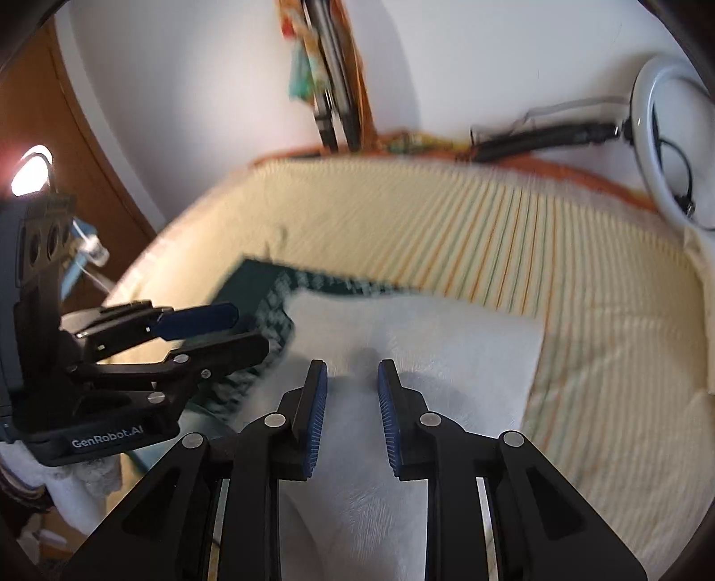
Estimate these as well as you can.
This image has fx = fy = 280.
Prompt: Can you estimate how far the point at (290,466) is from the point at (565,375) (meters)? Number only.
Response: 0.142

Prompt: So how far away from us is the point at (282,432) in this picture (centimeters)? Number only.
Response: 7.2

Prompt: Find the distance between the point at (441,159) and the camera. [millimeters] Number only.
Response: 299

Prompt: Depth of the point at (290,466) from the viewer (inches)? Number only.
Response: 2.4

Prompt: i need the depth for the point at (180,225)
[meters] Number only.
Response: 0.394

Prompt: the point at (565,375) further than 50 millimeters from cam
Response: Yes.

